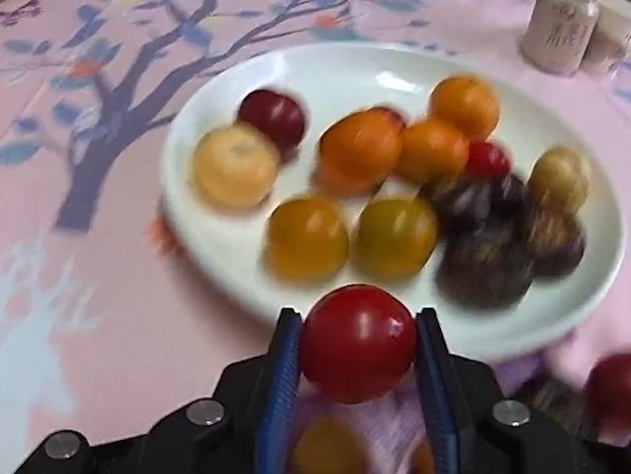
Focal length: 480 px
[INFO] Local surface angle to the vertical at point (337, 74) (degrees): 58
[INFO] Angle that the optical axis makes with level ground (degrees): 49
